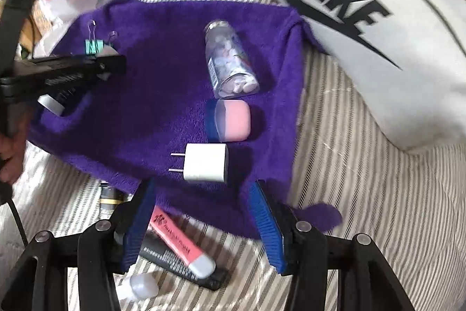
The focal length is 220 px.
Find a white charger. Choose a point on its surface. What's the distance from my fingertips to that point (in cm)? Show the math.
Where the fingertips would meet: pixel (205, 189), depth ≈ 12.9 cm
White charger: pixel (207, 168), depth ≈ 14.2 cm
Ahead = object depth - fingertip depth = 14.2 - 12.9 = 1.3 cm
Right of the fingertips ≈ 0.1 cm
Down from the fingertips ≈ -1.1 cm
Distance = √(ahead² + right² + down²) = √(1.3² + 0.1² + (-1.1)²) = 1.7 cm
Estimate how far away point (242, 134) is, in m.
0.159
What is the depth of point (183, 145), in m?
0.181
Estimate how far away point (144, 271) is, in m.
0.145
